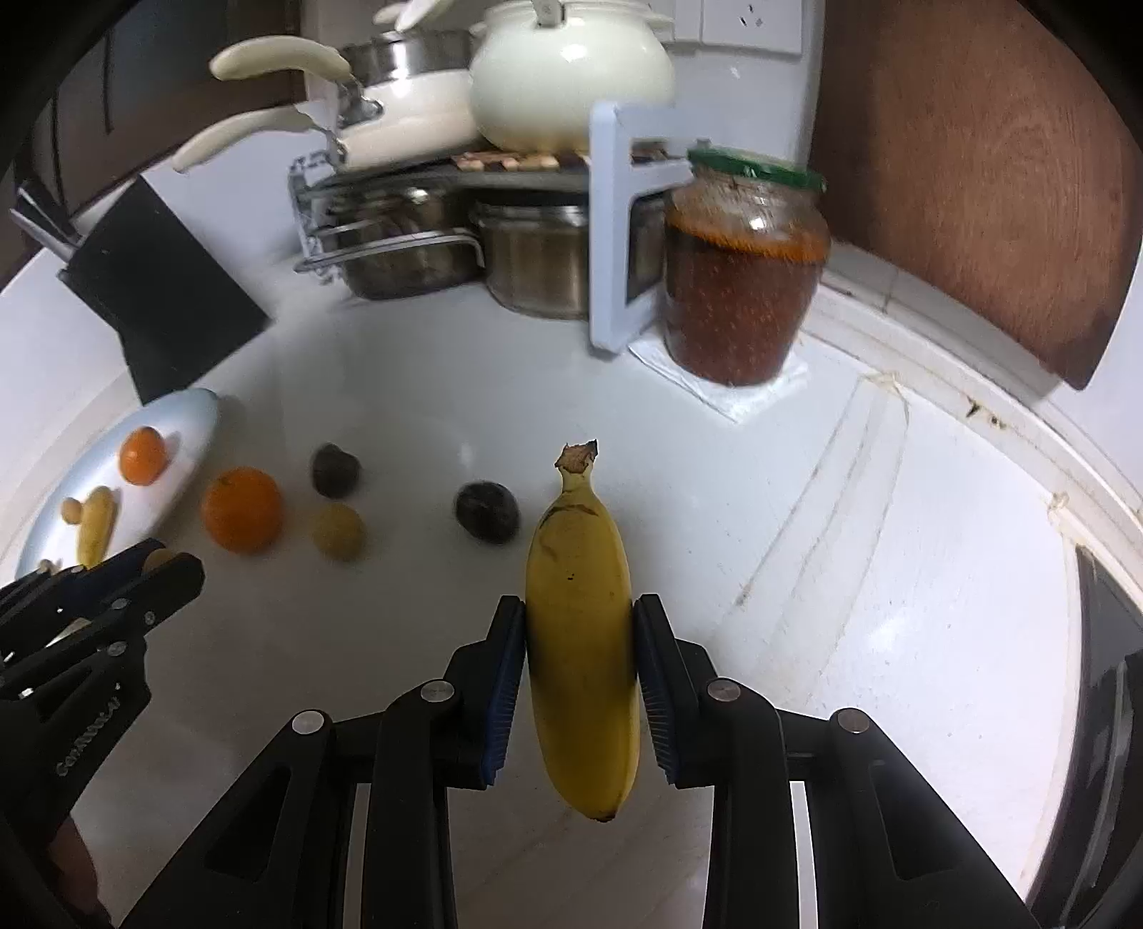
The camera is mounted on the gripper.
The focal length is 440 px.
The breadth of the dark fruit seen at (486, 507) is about 2.9 cm.
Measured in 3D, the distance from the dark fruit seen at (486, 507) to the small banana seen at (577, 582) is 8.1 cm.
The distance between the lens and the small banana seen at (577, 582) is 11.3 cm.
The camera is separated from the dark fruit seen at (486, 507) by 18.3 cm.
